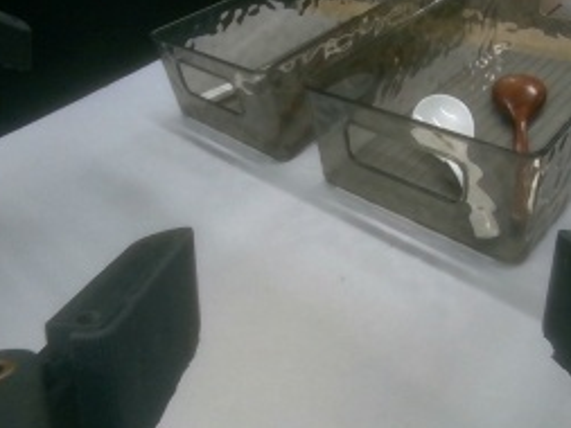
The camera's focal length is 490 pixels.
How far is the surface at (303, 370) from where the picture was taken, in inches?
9.6 inches
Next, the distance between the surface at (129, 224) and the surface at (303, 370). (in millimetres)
183 millimetres
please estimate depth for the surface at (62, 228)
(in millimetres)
376 millimetres
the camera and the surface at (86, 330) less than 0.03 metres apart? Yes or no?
no
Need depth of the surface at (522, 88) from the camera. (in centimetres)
36.1 centimetres
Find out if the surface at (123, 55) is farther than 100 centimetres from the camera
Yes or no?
no
